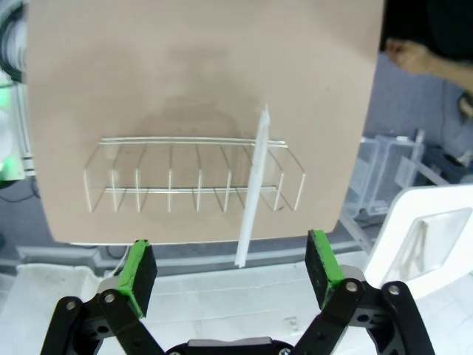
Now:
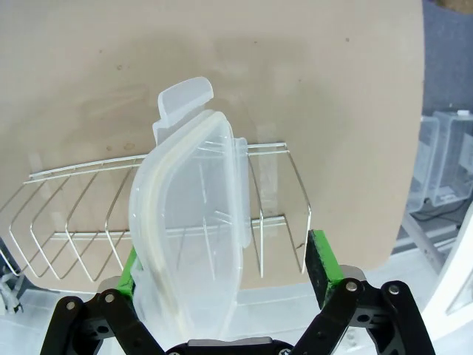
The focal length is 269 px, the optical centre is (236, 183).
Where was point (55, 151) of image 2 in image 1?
[133, 124]
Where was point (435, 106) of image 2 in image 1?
[378, 130]
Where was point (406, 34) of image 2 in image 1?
[360, 89]
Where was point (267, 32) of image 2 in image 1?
[286, 80]
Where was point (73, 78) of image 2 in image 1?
[165, 79]
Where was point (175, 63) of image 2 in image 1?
[235, 86]
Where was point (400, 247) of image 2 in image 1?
[336, 251]
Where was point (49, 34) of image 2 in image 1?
[153, 43]
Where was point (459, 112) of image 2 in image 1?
[398, 138]
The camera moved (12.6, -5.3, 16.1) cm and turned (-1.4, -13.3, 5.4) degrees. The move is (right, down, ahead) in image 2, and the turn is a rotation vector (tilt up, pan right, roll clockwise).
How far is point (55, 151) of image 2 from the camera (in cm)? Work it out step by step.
Match in image 1: (133, 124)
Lens distortion: too large to triangulate
Estimated depth ≈ 24.7 cm
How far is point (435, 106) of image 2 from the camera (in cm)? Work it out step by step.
Match in image 1: (378, 130)
Lens distortion: too large to triangulate
Estimated depth ≈ 109.0 cm
